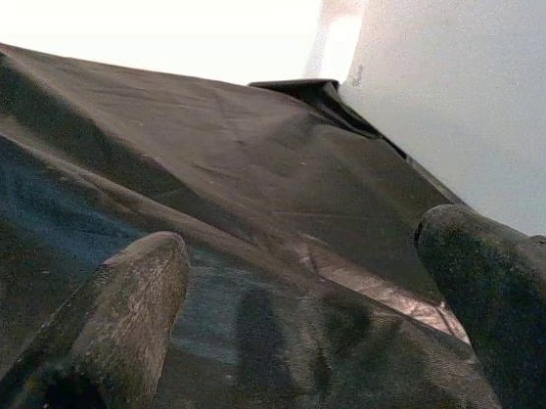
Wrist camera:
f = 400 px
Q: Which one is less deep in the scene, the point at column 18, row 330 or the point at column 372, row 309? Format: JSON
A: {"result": "point at column 18, row 330"}
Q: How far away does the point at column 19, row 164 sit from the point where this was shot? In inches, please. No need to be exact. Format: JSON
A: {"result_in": 7}
